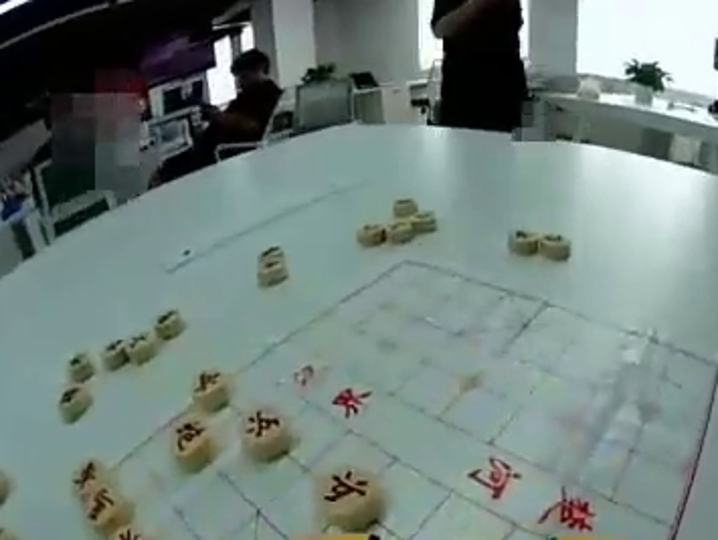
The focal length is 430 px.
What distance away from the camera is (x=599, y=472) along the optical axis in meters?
0.144

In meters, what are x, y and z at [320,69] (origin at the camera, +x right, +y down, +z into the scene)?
(-0.505, -2.180, 4.283)

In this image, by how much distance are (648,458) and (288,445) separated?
17.1 centimetres

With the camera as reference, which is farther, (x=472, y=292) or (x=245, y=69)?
(x=245, y=69)

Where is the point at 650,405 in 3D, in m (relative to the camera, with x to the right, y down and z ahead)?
(0.145, 0.065, 0.169)

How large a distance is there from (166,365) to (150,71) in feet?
10.429

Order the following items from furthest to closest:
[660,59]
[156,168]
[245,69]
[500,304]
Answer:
[660,59] > [156,168] > [245,69] > [500,304]

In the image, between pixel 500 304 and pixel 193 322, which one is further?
pixel 193 322

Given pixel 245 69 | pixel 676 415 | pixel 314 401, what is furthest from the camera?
pixel 245 69

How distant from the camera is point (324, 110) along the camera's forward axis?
2946mm

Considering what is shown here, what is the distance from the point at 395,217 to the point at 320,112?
2.760m

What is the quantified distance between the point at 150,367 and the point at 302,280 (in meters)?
0.140

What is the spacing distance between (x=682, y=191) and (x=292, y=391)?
558 mm

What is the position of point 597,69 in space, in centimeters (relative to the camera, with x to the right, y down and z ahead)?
(234.0, -226.3, 366.3)

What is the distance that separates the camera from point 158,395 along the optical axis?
0.247 meters

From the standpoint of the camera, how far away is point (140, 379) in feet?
0.879

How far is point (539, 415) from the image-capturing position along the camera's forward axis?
0.181 m

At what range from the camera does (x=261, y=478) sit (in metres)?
0.179

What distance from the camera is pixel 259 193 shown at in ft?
2.096

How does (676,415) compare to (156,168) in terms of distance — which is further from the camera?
(156,168)

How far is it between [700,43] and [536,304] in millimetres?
4515

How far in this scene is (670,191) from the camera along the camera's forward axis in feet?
1.507

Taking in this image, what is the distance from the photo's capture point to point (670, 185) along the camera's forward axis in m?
0.481
